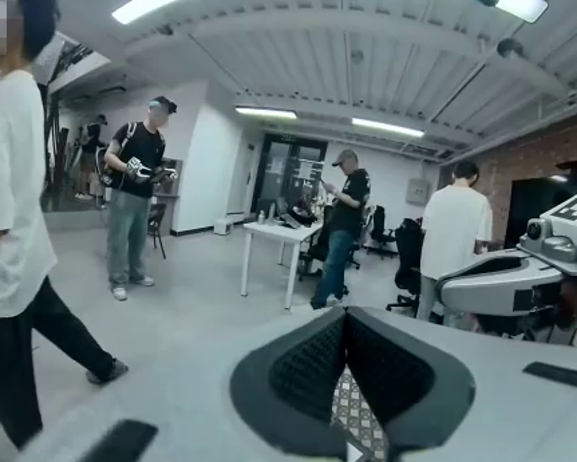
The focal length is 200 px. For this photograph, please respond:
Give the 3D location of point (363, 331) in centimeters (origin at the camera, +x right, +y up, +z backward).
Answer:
(3.4, -4.9, -8.8)

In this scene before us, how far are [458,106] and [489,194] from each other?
1474 millimetres

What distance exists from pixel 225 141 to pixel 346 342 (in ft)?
14.866

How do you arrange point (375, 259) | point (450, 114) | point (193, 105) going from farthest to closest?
point (375, 259) → point (193, 105) → point (450, 114)

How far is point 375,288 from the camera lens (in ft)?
8.662

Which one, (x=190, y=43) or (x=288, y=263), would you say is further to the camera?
(x=288, y=263)

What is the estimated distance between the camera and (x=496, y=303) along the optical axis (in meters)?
0.096

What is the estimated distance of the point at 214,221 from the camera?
4.200m

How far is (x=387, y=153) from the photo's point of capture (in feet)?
12.732

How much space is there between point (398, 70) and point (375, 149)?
2.295m

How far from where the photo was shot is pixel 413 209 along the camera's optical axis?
12.733ft

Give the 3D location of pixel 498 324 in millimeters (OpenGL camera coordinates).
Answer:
(161, -85, -102)

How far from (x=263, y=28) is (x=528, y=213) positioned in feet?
9.946

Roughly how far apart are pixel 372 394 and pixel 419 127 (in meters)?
3.942

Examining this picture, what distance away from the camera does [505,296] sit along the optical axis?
9.1cm

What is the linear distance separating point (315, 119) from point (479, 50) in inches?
135.55

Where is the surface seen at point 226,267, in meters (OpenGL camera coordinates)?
(-0.823, -0.482, -2.752)

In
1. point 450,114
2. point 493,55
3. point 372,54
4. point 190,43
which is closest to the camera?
point 493,55

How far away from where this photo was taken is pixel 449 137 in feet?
8.571

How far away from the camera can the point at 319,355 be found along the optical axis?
85mm

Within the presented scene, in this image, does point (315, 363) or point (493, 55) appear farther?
point (493, 55)

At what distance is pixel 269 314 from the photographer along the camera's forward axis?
1.897m

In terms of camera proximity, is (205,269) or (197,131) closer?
(205,269)
